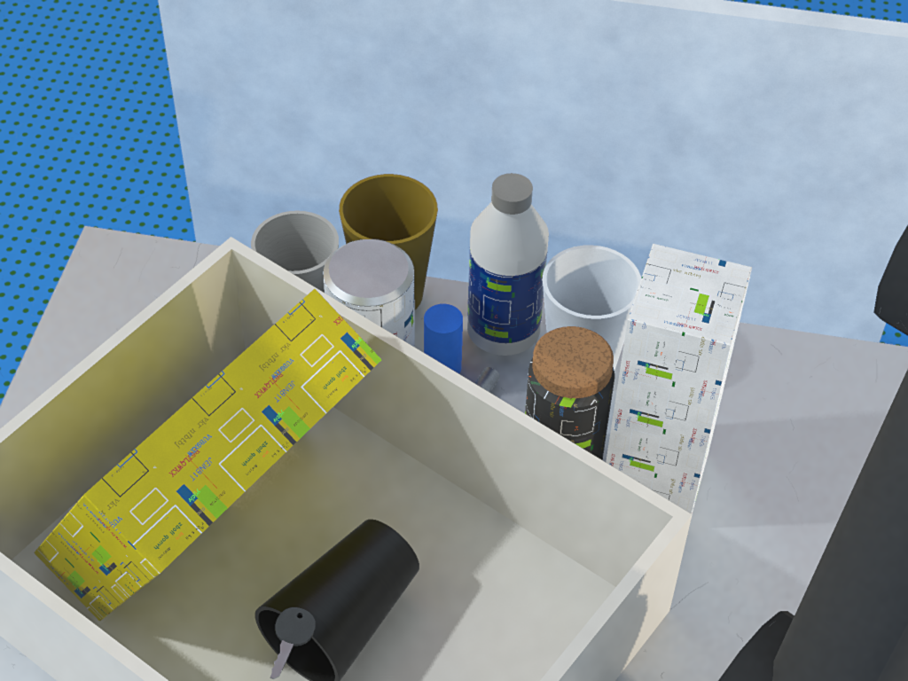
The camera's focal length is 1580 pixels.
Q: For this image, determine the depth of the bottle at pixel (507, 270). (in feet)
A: Roughly 3.9 feet.
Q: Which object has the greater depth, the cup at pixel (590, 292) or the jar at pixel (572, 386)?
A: The cup.
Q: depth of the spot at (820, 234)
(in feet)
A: Roughly 5.1 feet.
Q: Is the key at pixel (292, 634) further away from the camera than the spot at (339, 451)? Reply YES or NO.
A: NO.
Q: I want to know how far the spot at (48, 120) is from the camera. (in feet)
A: Roughly 8.8 feet.
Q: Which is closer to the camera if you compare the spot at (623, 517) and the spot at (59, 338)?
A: The spot at (623, 517).
